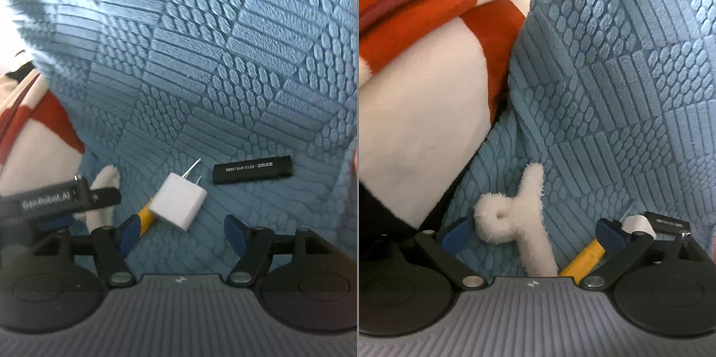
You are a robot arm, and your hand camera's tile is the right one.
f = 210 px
The point at (460, 266) or the fluffy white clip at (518, 223), which one's closer? Tell me briefly.
The point at (460, 266), by the look of it.

Tell me: the point at (540, 303) or the point at (616, 75), which is nearer the camera? Answer in a sentence.
That's the point at (540, 303).

Tell me how far into the scene the point at (640, 160) sits, measured from the camera. I need it in cm. Tell me briefly.
Looks like 20.2 cm.

Where along the depth axis is the point at (515, 261), counting from the camera (cm)? Answer in a sentence.
It's roughly 16.9 cm from the lens.

Let me know how far beyond the point at (413, 74) the point at (646, 191) sits along the viewing direction. I need it in cm. Tell me briefly.
Around 14.4 cm, I think.

Estimate the true distance between the point at (460, 266) and the fluffy white clip at (518, 223). I need it in cm. Answer in a sentence.
I get 9.4 cm.

